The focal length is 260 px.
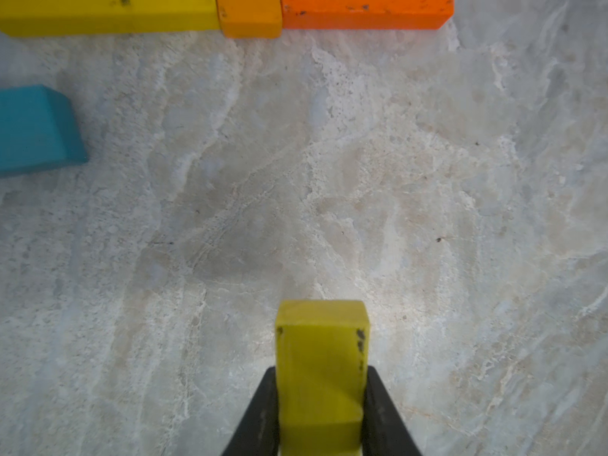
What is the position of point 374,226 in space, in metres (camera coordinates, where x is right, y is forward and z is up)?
(0.043, 0.152, 0.001)

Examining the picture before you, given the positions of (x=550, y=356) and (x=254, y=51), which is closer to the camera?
(x=254, y=51)

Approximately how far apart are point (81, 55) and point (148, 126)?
3.8 cm

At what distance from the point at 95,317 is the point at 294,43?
0.170 meters

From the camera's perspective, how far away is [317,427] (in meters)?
0.079

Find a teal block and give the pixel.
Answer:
(13, 135)

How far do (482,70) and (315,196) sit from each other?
123 millimetres

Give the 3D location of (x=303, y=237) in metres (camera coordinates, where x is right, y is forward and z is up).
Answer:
(0.000, 0.148, -0.005)

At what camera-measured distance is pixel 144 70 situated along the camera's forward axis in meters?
0.128

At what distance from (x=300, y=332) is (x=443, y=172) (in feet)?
0.432

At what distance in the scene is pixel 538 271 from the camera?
17.1cm

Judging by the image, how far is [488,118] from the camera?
15.1 cm

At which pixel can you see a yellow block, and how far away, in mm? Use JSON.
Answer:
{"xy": [321, 348], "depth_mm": 75}

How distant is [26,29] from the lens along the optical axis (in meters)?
0.116

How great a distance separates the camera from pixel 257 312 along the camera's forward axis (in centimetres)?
15.1

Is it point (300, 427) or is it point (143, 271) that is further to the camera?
point (143, 271)

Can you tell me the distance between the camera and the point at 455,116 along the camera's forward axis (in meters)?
0.149

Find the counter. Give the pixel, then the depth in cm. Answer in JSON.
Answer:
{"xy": [475, 198], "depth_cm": 15.8}

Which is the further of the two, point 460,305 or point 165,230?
point 460,305

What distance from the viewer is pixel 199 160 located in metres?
0.136
